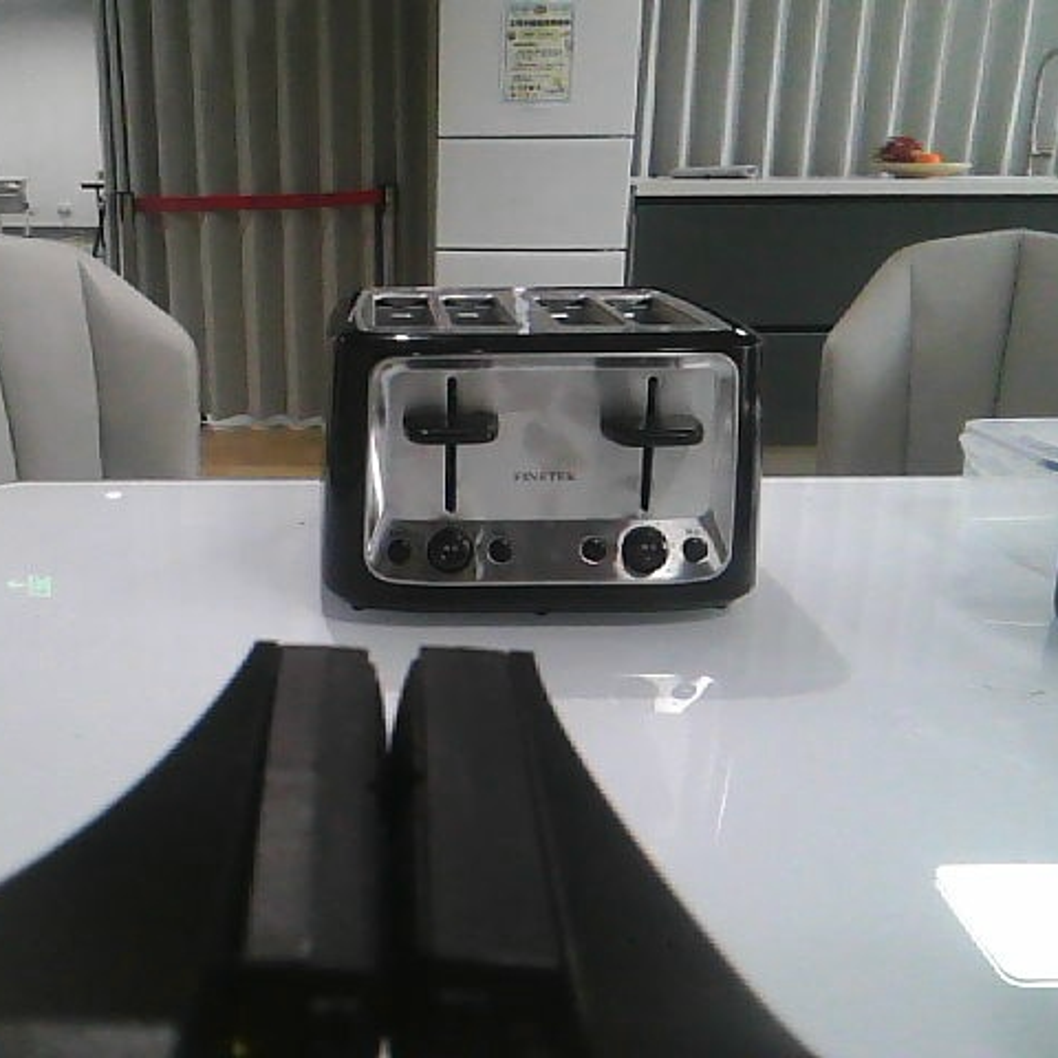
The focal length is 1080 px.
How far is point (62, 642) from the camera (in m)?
0.638
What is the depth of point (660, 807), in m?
0.469
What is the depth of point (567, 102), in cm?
343.2
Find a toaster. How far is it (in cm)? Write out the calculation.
Pixel: (547, 446)
Edges: (327, 448), (757, 448)
Span in pixels = 757 - 327 = 430 px
True span ≈ 25.1 cm
Depth = focal length · true span / span in pixels = 1080 · 25.1 / 430 = 63.0 cm
